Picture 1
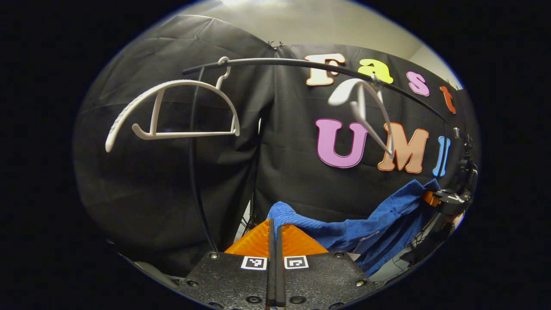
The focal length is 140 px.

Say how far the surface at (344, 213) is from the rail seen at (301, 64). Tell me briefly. 32.9 inches
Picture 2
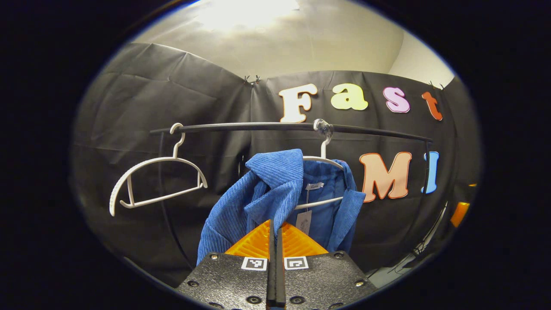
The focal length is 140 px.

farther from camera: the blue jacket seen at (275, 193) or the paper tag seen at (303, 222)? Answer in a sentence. That would be the paper tag.
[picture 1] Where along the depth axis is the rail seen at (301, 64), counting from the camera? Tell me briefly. 7.9 inches, roughly.
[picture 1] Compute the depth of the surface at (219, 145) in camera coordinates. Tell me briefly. Somewhere near 23.5 inches.
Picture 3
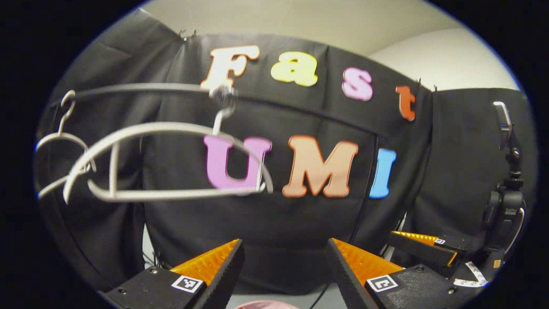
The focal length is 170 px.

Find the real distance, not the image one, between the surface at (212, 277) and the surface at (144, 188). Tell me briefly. roughly 28.3 inches
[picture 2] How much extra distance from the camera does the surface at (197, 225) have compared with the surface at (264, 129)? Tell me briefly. 11.0 inches behind.
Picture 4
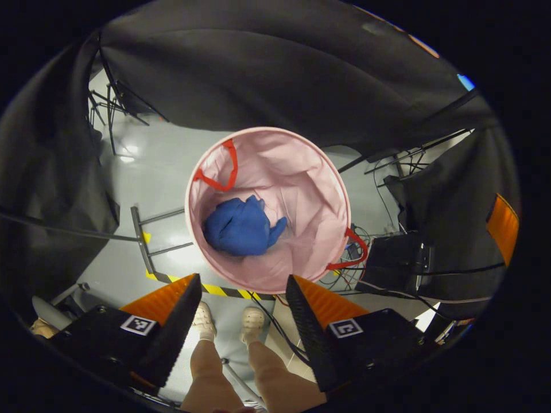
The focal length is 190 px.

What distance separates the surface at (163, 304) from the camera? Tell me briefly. Close to 3.0 inches.
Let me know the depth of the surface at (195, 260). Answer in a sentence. It's 25.6 inches away.
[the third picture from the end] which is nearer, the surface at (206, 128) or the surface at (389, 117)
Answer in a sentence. The surface at (206, 128) is nearer the lens.
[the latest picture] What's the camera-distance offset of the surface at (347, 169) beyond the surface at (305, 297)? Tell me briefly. 32.7 inches, approximately.
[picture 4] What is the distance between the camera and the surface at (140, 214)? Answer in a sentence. It's roughly 24.1 inches from the lens.
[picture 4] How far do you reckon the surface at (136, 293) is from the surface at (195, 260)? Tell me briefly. Somewhere around 13.8 inches.
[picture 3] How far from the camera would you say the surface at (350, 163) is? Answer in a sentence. It's roughly 24.2 inches from the lens.
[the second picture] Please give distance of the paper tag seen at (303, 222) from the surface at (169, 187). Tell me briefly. Around 21.7 inches.
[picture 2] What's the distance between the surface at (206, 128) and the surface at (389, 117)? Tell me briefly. Roughly 32.6 inches.
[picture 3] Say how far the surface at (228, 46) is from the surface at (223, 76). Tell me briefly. Around 6.8 inches.
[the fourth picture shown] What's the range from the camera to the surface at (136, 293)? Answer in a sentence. It's roughly 21.4 inches from the lens.
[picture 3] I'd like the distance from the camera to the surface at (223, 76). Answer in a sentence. The camera is 22.0 inches from the surface at (223, 76).
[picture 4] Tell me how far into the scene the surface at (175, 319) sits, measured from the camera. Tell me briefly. Close to 2.6 inches.
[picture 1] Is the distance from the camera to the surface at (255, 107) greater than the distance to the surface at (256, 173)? no
